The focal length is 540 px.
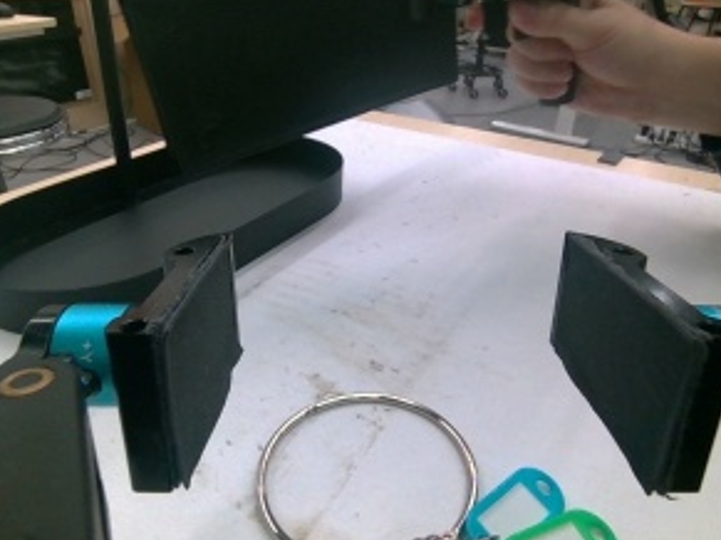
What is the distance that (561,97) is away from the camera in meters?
0.38

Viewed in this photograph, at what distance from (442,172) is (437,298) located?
21.7 cm

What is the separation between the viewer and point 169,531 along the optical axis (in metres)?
0.19

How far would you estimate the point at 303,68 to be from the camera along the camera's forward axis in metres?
0.30

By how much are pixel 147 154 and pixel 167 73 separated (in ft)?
0.64

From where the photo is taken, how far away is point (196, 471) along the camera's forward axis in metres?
0.22

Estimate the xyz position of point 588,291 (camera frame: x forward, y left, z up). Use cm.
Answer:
(9.8, -4.1, -0.4)

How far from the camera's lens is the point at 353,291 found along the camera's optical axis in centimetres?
33.3

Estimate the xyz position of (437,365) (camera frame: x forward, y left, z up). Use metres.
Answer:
(0.276, -0.039, -0.049)

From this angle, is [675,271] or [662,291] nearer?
[662,291]

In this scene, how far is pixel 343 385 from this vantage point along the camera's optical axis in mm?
262

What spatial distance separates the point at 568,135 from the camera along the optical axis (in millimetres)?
2685

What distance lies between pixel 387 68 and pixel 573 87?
0.14m

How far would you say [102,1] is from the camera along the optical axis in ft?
1.16

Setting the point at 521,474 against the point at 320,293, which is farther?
the point at 320,293

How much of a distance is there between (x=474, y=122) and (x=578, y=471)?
2847 mm

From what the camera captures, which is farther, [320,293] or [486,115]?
[486,115]
